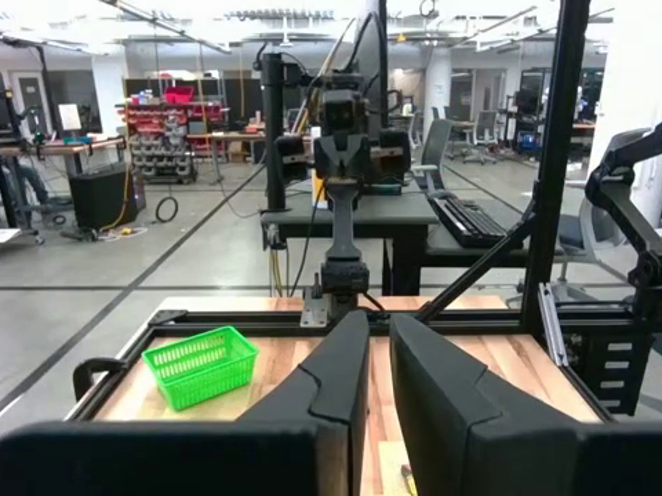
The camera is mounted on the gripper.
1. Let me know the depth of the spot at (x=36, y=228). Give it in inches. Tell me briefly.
The z-distance from the camera to the spot at (x=36, y=228) is 143.9 in.
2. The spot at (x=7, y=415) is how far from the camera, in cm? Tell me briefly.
Seen from the camera, the spot at (x=7, y=415) lies at a depth of 172.8 cm.
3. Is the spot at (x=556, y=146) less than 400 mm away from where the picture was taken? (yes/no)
No.
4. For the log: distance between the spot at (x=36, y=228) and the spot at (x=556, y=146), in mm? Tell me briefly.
Straight-line distance, the spot at (x=36, y=228) to the spot at (x=556, y=146): 4078 mm.
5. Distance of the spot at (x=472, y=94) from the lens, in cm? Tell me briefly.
The camera sees the spot at (x=472, y=94) at a depth of 420.1 cm.
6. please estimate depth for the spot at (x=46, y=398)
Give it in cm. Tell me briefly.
The spot at (x=46, y=398) sits 181.4 cm from the camera.
